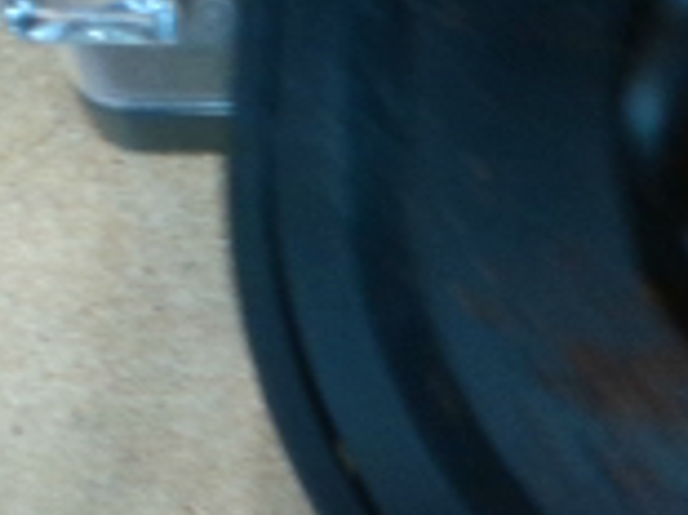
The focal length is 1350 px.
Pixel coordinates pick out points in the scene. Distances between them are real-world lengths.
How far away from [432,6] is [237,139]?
2.3cm

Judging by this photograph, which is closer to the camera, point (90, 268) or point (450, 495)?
point (450, 495)

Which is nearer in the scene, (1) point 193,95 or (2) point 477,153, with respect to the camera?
(2) point 477,153

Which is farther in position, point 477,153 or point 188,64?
point 188,64

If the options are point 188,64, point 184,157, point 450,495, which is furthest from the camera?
point 184,157

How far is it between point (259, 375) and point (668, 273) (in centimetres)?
3.1

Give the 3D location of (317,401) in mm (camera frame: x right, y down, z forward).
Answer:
(-2, 9, 90)

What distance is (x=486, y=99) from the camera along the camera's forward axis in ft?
0.346

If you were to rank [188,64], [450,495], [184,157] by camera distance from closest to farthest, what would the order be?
[450,495] < [188,64] < [184,157]

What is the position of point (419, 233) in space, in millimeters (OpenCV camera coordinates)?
(6, -2, 102)

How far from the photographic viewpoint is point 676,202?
9.7cm

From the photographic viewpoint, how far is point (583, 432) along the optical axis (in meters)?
0.097

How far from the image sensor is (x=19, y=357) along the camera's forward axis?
374mm

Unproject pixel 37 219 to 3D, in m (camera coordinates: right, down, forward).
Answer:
(-0.084, -0.011, 0.386)

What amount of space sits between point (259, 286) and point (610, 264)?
0.089ft

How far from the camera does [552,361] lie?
0.324ft

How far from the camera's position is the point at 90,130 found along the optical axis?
15.53 inches

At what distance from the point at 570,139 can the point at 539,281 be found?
12mm

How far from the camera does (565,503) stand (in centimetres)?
9.6

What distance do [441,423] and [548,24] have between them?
3.5cm

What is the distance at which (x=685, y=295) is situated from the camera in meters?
0.097

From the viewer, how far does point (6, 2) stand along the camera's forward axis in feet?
0.742
